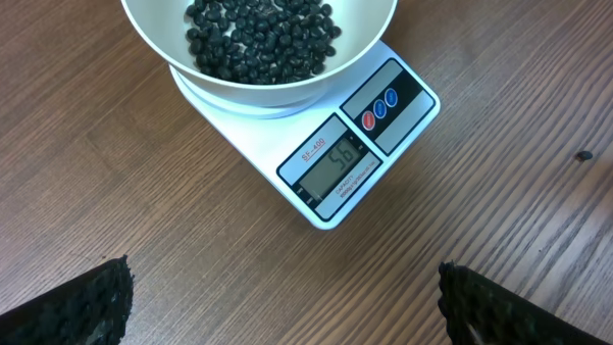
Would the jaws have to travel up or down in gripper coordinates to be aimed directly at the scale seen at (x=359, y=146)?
Down.
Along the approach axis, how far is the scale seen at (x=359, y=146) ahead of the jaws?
Roughly 170 millimetres.
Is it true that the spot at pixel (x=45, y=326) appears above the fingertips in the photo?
No.
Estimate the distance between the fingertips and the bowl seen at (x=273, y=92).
Roughly 113 millimetres.
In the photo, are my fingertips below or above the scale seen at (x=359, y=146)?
Below.
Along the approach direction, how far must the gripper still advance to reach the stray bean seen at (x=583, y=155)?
Roughly 198 millimetres.
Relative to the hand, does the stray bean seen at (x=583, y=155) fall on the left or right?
Right.
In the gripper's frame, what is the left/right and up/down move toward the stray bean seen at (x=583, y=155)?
Right by 262 millimetres, down by 52 millimetres.
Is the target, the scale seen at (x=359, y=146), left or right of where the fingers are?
Right.
